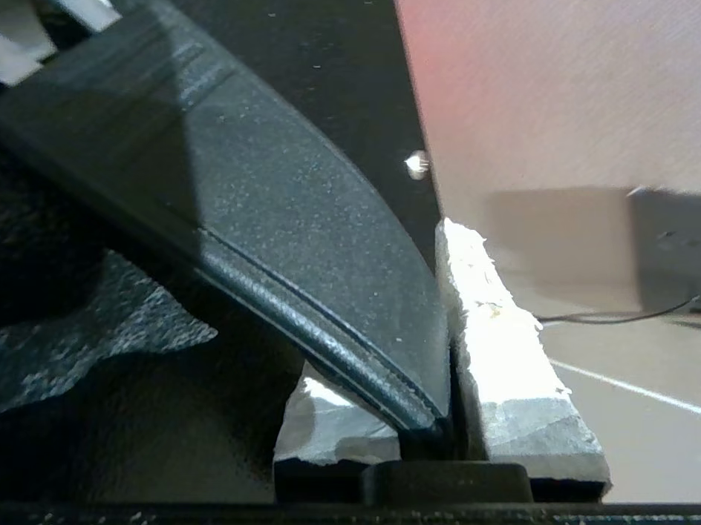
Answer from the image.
Tell me the distance from the camera to the point at (660, 156). 11.4 inches
Find the depth of the point at (659, 67). 9.6 inches
Is the point at (623, 182) farther from the camera than the point at (503, 240)? (yes/no) No
What's the spatial distance between the point at (623, 182) and the point at (621, 331)? 9.3 inches
depth of the point at (621, 331) 19.4 inches
